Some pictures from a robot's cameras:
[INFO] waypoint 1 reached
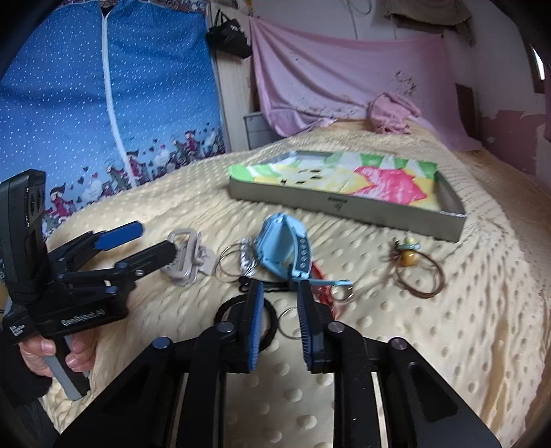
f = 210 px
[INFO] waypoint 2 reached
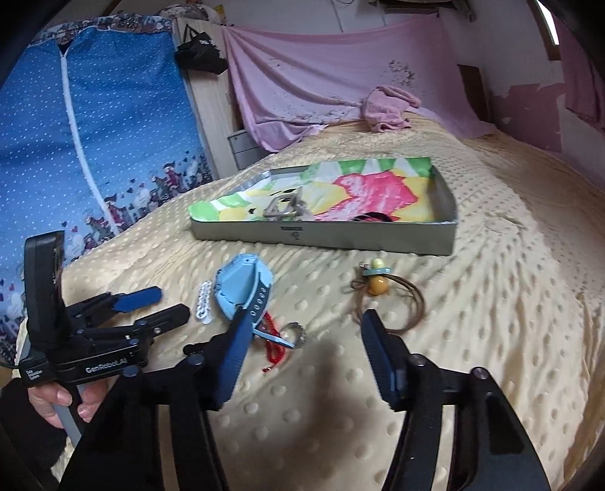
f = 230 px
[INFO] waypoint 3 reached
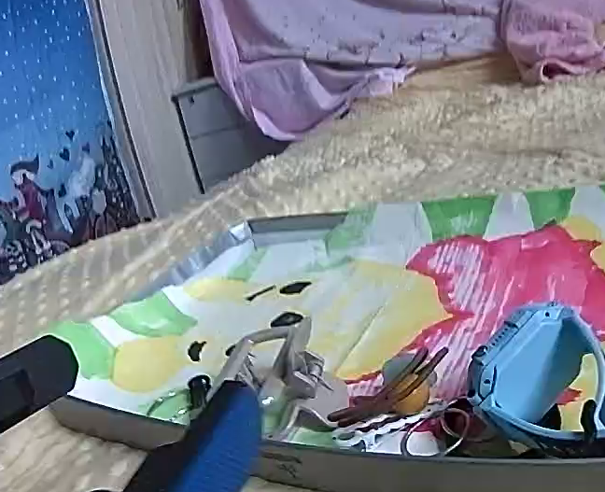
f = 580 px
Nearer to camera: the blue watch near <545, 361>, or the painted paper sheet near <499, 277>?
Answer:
blue watch
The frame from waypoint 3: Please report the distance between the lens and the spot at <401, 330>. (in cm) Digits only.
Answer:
32.6
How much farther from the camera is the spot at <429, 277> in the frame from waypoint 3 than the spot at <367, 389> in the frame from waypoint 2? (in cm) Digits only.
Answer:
26.0
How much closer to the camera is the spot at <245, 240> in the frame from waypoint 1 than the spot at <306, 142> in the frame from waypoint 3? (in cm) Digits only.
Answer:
71.9
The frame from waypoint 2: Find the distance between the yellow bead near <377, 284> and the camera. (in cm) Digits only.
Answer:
18.1
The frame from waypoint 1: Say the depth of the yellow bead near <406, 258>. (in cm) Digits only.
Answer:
18.1
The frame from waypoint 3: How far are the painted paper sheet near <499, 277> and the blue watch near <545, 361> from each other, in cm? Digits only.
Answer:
14.6
